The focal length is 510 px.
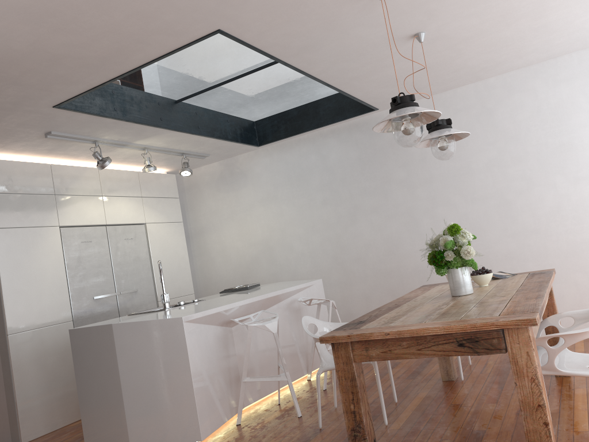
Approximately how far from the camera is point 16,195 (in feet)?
15.1

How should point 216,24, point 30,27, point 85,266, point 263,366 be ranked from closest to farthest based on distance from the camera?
point 30,27
point 216,24
point 263,366
point 85,266

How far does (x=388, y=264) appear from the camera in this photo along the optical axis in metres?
5.43

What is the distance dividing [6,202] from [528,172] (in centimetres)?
474

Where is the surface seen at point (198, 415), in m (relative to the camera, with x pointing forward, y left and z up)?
(3.36, 0.63, -1.28)

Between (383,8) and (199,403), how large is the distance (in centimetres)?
270

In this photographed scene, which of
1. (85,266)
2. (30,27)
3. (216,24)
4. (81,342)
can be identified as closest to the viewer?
(30,27)

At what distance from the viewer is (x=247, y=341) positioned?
3715 millimetres

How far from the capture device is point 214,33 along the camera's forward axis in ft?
9.80

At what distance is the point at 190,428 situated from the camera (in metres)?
3.36

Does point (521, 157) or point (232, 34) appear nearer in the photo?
point (232, 34)

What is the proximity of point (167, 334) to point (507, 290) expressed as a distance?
2.16m

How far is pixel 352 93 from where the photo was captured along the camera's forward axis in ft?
15.2

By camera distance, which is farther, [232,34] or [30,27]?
[232,34]

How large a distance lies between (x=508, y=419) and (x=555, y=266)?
2.20 meters

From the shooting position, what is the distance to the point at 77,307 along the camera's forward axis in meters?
4.94

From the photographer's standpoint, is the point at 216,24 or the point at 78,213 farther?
the point at 78,213

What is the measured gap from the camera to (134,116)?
4346 millimetres

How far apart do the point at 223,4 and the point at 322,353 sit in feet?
7.55

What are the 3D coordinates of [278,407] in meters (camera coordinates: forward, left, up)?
(4.00, 0.13, -1.46)

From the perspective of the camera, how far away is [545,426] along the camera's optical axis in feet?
6.63

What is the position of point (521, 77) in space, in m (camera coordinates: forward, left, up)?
(4.77, -2.12, 1.34)

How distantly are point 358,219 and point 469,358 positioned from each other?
1936 mm
